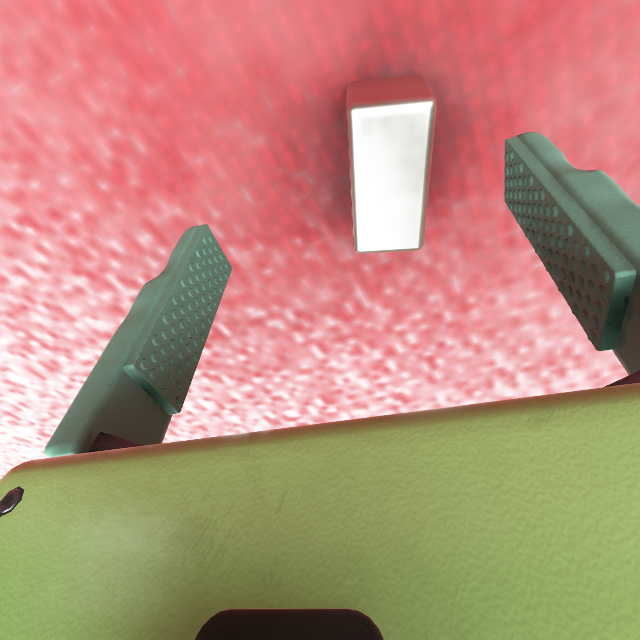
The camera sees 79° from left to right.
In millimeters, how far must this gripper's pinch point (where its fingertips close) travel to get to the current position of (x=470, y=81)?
73

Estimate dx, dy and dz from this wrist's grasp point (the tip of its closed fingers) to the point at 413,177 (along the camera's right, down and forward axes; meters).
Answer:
(0.024, -0.014, 0.003)

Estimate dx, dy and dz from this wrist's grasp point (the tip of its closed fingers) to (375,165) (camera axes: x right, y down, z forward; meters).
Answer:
(0.010, -0.018, 0.001)

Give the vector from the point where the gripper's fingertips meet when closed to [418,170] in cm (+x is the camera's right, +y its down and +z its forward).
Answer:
(2.5, -1.6, 0.1)

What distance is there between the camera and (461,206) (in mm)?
187

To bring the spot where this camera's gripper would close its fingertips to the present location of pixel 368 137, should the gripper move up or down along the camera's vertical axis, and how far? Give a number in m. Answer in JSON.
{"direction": "up", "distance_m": 0.025}

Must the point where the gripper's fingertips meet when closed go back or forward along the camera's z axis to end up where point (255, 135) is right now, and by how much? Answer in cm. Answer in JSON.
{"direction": "forward", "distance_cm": 2.9}

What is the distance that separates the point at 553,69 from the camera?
5.79 inches

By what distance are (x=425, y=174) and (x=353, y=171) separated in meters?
0.03

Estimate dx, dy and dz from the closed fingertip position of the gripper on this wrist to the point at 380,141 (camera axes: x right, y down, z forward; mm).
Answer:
(11, -24, -5)

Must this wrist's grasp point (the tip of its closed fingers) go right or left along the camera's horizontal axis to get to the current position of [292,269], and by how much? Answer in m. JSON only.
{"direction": "left", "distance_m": 0.026}

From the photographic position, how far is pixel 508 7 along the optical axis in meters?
0.14

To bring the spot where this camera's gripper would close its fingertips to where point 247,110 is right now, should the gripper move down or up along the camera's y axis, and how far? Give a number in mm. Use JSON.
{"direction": "up", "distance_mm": 49}

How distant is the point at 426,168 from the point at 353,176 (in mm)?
27

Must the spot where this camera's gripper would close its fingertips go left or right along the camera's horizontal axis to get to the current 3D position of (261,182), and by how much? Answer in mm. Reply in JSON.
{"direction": "left", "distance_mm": 38}

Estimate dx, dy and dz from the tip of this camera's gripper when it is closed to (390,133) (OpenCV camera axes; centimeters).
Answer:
(1.4, -2.5, -0.7)

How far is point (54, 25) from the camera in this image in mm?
146

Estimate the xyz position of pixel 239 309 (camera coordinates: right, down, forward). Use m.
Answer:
(-0.050, -0.007, 0.242)

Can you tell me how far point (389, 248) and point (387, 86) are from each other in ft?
0.20

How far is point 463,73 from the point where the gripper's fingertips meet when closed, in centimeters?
7.2
